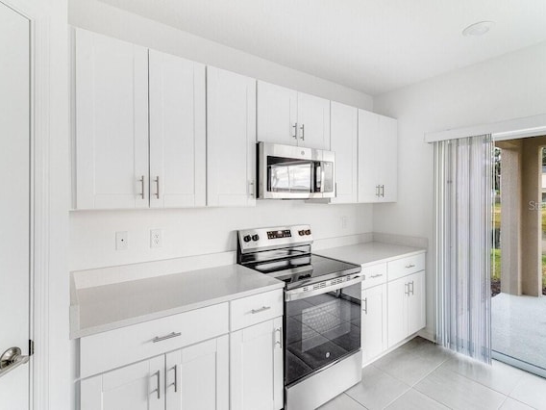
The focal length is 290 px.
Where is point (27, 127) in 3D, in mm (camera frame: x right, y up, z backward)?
(-956, 301, -1119)

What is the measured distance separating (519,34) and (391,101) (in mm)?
1231

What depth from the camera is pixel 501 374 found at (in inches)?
92.9

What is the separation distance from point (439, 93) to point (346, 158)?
1.15 metres

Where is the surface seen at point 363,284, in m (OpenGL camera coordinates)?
(0.75, -0.66, -2.37)

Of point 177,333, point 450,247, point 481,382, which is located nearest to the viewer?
point 177,333

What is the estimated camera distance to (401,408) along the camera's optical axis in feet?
6.58

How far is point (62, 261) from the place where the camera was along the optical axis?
4.00ft

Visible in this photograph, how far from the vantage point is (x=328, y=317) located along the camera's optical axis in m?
2.10

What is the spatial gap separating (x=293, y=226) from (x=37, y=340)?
1.92 metres

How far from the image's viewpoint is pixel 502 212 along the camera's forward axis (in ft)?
8.36

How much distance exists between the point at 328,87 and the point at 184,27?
1.52 m

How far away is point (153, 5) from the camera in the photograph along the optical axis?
5.95 ft

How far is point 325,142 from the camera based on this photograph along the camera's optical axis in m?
2.52

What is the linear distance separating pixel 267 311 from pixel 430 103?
8.44 feet

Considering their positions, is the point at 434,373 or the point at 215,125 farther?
the point at 434,373

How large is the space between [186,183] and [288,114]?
1.01 meters

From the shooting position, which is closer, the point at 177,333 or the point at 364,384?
the point at 177,333

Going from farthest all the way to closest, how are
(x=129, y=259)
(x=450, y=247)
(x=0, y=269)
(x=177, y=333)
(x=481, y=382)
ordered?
(x=450, y=247), (x=481, y=382), (x=129, y=259), (x=177, y=333), (x=0, y=269)

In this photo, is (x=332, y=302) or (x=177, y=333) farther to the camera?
(x=332, y=302)

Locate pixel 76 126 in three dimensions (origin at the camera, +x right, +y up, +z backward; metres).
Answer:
(-1.00, 0.40, -1.46)

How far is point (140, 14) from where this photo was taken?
1915 millimetres

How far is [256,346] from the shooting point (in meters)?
1.74
